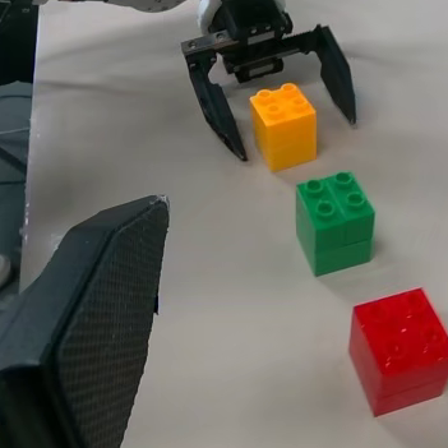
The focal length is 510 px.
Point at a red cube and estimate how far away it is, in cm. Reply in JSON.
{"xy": [402, 350], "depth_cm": 18.8}
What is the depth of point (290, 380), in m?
0.216
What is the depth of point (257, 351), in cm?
22.6
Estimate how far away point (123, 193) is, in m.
0.301
